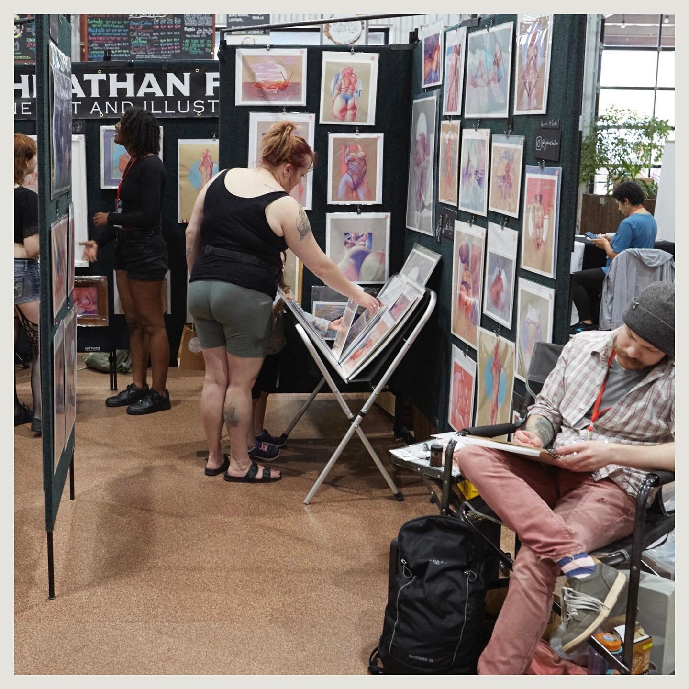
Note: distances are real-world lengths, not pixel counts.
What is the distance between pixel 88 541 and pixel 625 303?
9.56 ft

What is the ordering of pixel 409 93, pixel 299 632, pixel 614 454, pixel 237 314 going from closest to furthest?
1. pixel 614 454
2. pixel 299 632
3. pixel 237 314
4. pixel 409 93

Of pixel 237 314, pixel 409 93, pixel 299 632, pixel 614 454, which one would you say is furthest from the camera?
pixel 409 93

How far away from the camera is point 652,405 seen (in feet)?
7.74

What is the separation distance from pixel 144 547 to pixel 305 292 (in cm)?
181

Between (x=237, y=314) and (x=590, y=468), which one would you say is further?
(x=237, y=314)

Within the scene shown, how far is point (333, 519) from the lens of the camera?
3.68m

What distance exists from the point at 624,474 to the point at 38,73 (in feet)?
6.79

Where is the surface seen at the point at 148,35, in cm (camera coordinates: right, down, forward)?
(-190, -299, 820)

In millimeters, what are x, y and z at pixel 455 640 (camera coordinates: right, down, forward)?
(311, 830, 2379)

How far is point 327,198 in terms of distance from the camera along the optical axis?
454 cm

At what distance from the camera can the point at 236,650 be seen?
8.64ft

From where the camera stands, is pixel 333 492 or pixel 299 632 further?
pixel 333 492

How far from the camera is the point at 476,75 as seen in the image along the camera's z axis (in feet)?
11.6

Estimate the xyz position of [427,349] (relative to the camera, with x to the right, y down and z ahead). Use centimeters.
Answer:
(42, 3, 431)

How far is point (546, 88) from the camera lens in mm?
2885

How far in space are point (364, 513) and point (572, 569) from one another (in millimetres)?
1638

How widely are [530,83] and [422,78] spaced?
4.37ft

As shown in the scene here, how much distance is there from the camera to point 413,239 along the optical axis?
14.8 ft

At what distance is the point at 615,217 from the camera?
6621mm

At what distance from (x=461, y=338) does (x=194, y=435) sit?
1.76 meters

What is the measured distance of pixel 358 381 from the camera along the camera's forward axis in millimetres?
3824

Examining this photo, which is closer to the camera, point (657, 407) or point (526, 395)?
point (657, 407)
